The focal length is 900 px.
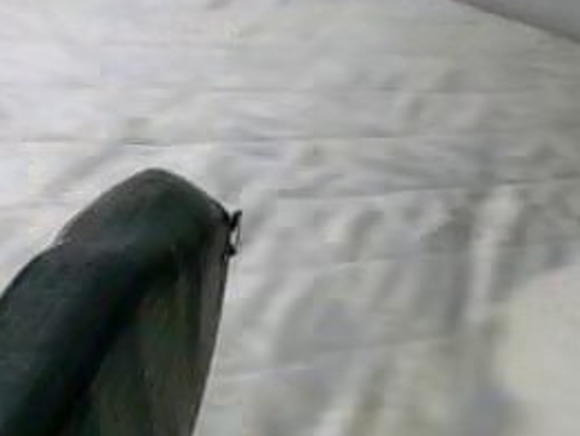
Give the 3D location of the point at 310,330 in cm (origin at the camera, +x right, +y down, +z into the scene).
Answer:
(1.6, 7.9, 64.8)

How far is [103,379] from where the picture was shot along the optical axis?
6.9cm

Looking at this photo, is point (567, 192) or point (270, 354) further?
point (567, 192)

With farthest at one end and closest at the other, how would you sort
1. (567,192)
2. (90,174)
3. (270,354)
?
1. (567,192)
2. (90,174)
3. (270,354)

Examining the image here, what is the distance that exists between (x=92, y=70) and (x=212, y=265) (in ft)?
2.741

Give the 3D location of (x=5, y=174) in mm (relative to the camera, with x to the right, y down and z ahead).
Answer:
(-211, -34, 740)

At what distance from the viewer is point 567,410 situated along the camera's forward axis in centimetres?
43.0

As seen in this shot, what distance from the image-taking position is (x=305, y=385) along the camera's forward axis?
1.978 feet

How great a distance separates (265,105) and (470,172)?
211 mm

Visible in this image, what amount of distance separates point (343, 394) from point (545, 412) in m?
0.191

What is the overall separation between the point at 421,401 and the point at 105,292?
0.557m

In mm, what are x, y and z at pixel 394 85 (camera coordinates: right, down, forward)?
(116, -146, 1002)

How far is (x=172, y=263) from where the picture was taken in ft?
0.268

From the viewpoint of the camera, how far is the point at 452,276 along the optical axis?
73.0cm

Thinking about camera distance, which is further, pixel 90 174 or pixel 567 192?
pixel 567 192

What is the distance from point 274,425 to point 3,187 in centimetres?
29.2

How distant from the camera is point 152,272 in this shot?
7.8 centimetres

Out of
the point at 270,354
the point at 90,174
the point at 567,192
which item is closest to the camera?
the point at 270,354

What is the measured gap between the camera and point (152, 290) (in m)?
0.078

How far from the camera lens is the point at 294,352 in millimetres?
627

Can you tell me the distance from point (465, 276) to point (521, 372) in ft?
0.832

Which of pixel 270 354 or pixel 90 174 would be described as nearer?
pixel 270 354

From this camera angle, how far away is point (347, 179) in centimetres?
82.5
